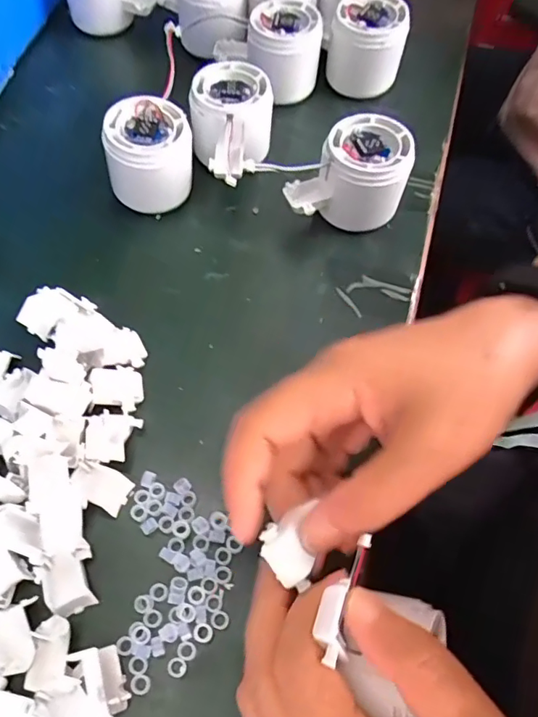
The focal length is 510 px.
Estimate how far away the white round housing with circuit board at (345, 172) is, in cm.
34.6
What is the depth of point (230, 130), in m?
0.342
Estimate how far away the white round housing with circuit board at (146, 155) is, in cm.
35.4
